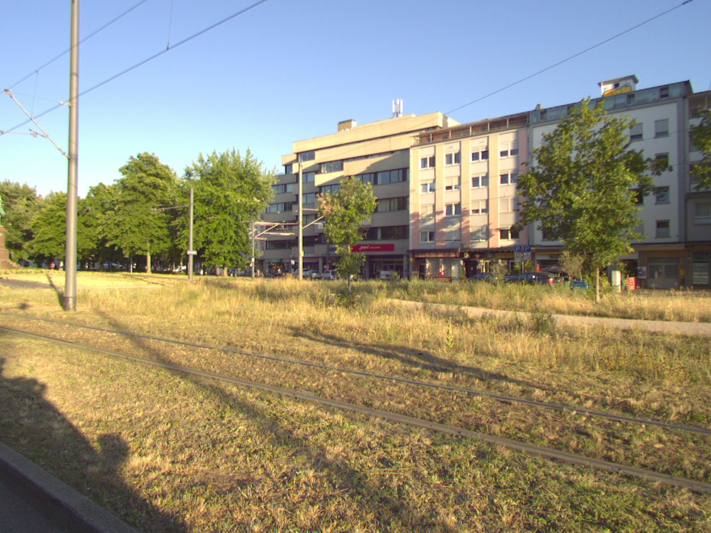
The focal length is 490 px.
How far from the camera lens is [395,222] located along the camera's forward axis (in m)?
69.7

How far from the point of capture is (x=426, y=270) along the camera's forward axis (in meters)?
60.5

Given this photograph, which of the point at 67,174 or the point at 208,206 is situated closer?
the point at 67,174

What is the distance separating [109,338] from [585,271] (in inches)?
1572

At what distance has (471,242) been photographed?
57.3 m

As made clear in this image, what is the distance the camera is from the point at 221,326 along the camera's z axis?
12590mm

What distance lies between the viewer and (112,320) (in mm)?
13921

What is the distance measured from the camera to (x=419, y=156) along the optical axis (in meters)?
61.1

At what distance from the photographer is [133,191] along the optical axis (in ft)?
202

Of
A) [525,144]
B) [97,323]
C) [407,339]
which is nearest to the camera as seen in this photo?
[407,339]

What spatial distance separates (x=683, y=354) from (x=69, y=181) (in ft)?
57.6

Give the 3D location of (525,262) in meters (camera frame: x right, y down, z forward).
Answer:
(16.31, -0.44, 49.21)

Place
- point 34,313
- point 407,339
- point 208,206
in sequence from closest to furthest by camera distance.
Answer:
point 407,339
point 34,313
point 208,206

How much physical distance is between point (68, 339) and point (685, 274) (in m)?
49.6

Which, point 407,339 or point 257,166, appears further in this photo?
point 257,166

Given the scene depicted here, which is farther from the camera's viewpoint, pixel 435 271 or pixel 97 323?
pixel 435 271

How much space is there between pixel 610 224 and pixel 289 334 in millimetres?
12116

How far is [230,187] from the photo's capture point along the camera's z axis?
5967 centimetres

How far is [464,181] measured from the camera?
57.7 meters

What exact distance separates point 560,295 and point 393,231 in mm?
60583

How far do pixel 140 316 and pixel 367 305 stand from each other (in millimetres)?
7515

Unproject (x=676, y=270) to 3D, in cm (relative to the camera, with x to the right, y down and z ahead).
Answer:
(2827, 33, 4632)

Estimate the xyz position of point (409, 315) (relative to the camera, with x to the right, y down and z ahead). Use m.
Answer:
(1.50, 1.33, 14.20)
